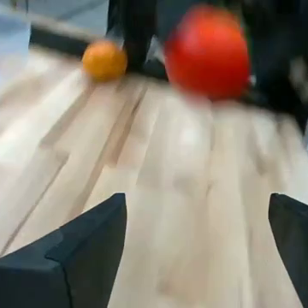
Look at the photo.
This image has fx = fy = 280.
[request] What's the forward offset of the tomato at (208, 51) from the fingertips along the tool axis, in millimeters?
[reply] 12 millimeters.
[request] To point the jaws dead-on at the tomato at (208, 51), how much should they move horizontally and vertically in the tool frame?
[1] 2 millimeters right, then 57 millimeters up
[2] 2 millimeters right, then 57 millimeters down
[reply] 1
